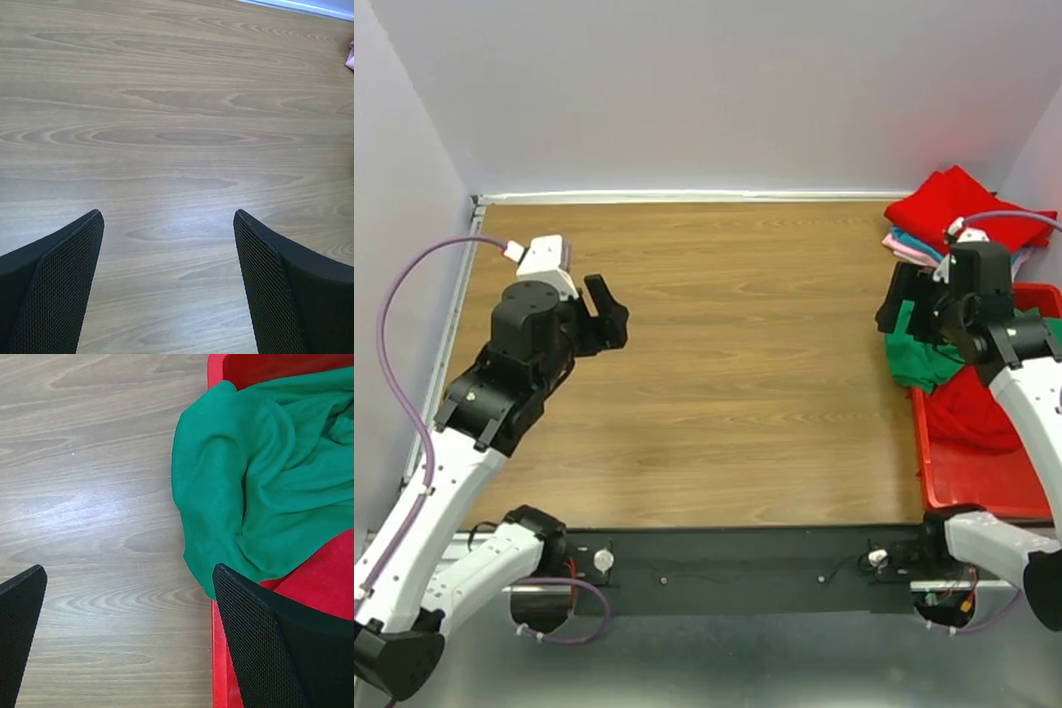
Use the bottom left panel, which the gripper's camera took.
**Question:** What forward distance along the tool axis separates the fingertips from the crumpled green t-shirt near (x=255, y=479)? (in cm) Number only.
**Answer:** 12.1

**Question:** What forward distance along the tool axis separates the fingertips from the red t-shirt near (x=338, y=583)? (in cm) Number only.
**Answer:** 4.4

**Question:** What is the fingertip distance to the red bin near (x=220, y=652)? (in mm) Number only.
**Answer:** 165

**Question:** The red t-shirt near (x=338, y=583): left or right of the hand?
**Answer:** right

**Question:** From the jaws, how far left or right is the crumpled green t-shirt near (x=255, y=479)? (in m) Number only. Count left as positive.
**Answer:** -0.111

